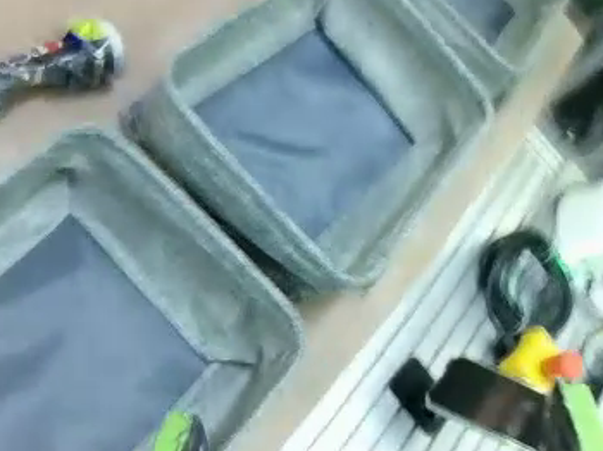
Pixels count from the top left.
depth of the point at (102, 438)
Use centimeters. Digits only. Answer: 40.7
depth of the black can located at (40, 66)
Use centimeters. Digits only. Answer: 44.4
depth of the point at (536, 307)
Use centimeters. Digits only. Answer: 83.6
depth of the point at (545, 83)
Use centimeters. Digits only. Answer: 82.0
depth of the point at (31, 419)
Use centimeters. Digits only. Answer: 38.8
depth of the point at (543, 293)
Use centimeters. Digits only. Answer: 84.8
